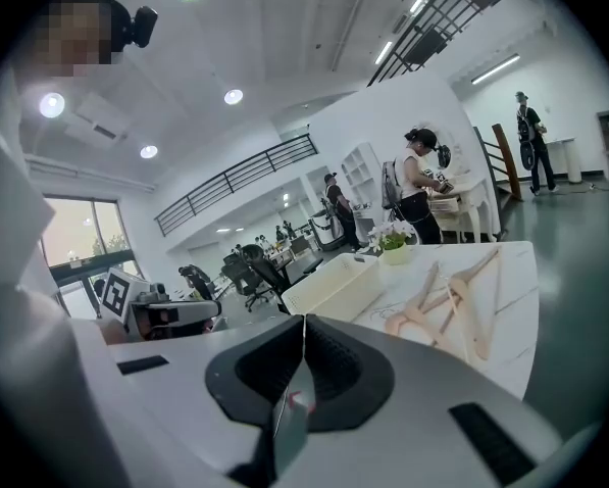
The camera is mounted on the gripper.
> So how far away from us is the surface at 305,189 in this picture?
462.0cm.
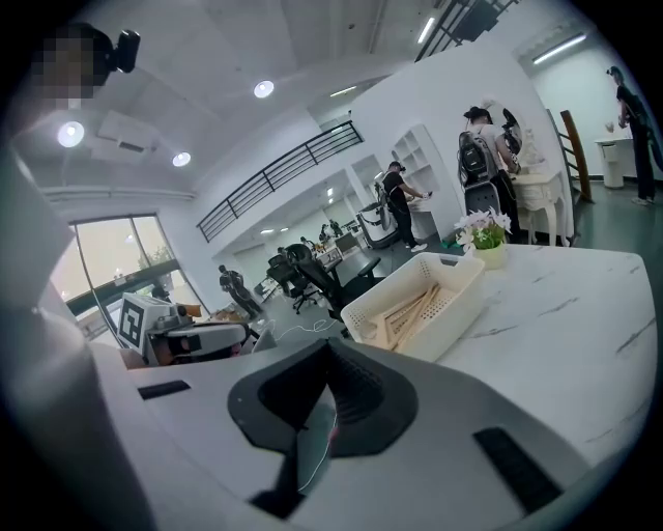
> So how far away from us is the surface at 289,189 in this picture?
413.0cm.
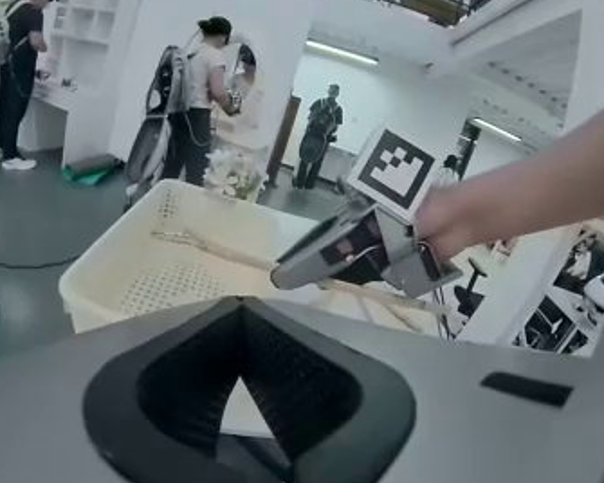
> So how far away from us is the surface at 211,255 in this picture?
58.9cm.
